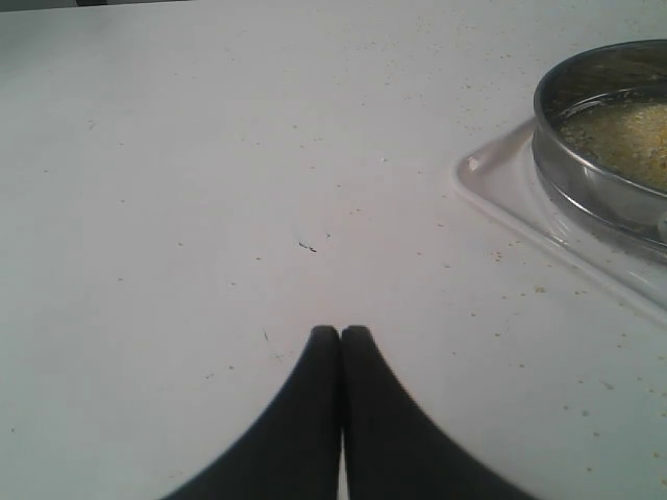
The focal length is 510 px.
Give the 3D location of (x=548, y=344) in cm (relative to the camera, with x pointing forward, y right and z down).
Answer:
(26.7, 11.2, 6.1)

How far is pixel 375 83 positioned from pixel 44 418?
367mm

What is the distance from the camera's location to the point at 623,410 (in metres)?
0.239

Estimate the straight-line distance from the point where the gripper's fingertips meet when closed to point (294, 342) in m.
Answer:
0.162

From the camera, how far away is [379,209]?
35.0 centimetres

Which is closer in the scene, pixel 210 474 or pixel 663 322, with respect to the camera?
pixel 210 474

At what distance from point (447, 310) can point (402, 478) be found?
231mm

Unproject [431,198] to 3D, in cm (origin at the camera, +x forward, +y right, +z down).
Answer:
(35.6, 6.9, -2.0)

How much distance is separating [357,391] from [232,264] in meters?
0.245

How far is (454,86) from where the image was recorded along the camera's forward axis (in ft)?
1.520

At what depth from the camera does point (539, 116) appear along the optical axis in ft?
1.097

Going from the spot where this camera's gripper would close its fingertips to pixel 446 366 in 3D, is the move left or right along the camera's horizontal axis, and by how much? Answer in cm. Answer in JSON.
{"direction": "right", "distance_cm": 5.6}

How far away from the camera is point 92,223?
1.179 feet

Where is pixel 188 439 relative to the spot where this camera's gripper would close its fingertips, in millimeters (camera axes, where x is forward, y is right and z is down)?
(123, -69, 68)

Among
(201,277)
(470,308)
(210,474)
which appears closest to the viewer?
(210,474)

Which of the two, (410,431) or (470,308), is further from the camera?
(470,308)

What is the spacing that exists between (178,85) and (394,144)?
23.2 centimetres

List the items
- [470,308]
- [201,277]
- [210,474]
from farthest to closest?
1. [201,277]
2. [470,308]
3. [210,474]

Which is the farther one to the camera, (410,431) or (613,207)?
(613,207)

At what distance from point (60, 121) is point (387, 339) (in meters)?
0.368

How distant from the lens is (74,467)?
0.776 feet

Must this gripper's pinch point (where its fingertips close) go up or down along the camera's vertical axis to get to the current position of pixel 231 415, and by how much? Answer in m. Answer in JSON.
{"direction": "down", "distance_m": 0.059}

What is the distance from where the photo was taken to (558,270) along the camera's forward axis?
0.302 meters

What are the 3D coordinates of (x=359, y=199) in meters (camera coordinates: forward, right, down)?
(0.360, 0.019, -0.019)

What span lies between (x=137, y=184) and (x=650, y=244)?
341 millimetres

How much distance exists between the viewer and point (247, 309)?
0.295 m

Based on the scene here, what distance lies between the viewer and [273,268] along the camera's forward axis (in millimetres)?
317
